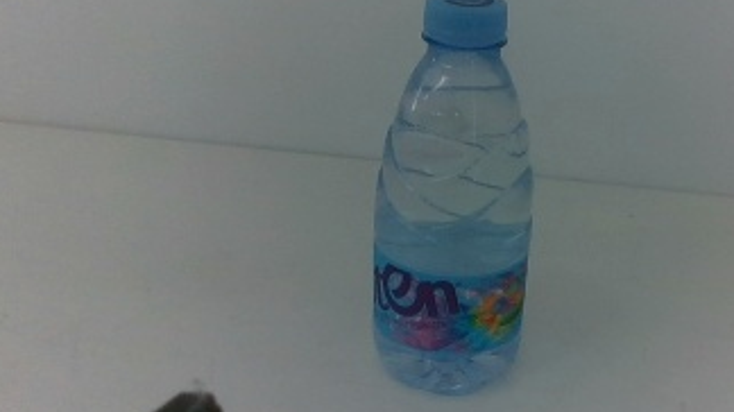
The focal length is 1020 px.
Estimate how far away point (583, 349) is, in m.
0.490
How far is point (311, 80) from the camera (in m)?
0.658
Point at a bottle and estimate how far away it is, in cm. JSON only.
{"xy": [454, 184], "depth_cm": 39.7}
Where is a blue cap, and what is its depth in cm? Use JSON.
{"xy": [463, 23], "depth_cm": 37.8}
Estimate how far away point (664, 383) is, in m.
0.472
